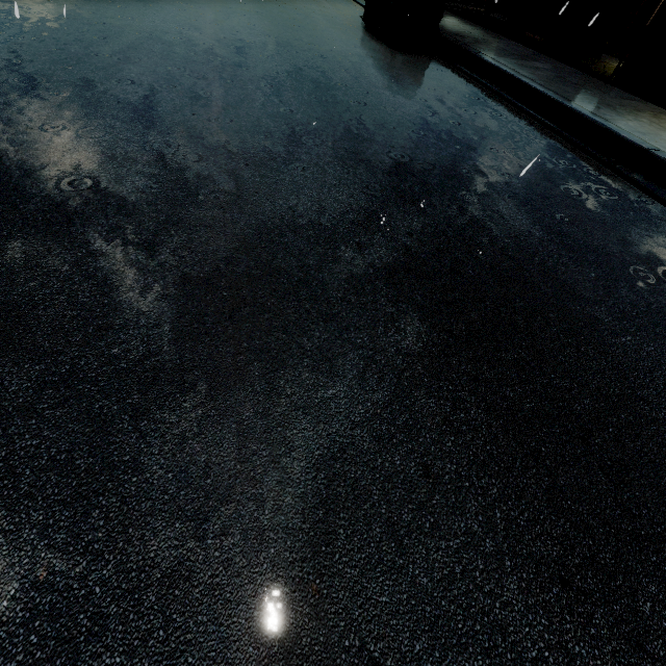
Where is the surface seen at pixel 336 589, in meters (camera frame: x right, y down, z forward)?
(0.01, 0.98, 1.27)

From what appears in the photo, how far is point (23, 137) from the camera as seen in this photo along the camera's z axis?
303 centimetres

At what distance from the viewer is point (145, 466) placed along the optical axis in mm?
1452

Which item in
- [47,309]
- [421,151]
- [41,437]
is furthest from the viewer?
[421,151]

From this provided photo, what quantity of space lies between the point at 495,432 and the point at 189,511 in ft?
5.06

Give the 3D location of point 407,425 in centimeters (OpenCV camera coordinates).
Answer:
(39, 49, 175)

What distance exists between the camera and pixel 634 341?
243 cm

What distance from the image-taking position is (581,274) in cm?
290

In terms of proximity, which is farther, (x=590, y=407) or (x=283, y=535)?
(x=590, y=407)

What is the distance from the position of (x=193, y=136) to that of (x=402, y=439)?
3.68 m

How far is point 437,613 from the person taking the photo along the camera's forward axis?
1.27 m

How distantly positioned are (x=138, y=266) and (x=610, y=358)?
3.25 metres

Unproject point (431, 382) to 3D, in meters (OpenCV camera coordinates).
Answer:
(0.58, 0.29, 1.95)

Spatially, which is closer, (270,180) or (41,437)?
(41,437)

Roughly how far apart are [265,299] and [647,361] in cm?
267

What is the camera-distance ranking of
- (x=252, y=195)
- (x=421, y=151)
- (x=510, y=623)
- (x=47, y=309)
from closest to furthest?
1. (x=510, y=623)
2. (x=47, y=309)
3. (x=252, y=195)
4. (x=421, y=151)

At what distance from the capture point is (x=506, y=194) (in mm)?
3715

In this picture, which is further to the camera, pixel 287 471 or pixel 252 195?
pixel 252 195

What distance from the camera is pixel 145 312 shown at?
1979 millimetres

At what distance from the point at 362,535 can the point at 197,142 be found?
383cm

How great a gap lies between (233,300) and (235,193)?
52.2 inches

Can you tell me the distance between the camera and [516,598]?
1.34 metres

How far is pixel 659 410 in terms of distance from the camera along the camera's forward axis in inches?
80.9
